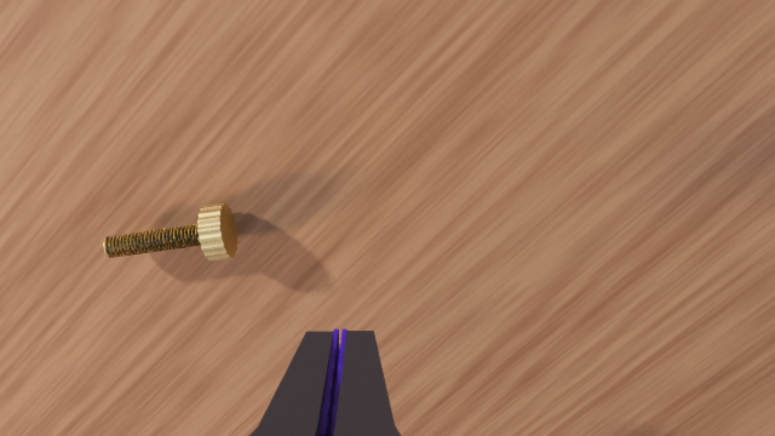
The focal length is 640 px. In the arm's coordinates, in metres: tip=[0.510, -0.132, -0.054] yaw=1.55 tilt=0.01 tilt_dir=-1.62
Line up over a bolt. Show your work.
Bolt: pixel (205, 234)
Where the gripper would land: (351, 278)
Error right in the image ≈ -0.035 m
Error up in the image ≈ 0.019 m
Image right, in the arm's axes = (cos(yaw), sin(yaw)) = (cos(1.55), sin(1.55)) = (0.021, 1.000)
Image up, in the arm's axes = (-sin(yaw), cos(yaw)) = (-1.000, 0.021)
Move = error right * image right + error up * image up = -0.035 * (0.021, 1.000) + 0.019 * (-1.000, 0.021) = (-0.020, -0.035) m
Target = tip + move = (0.510, -0.132) + (-0.020, -0.035) = (0.490, -0.167) m
Distance to move = sqrt((-0.020)^2 + (-0.035)^2) = 0.040 m
Lined up already (within 0.02 m)? 0.040 >= 0.02, so no
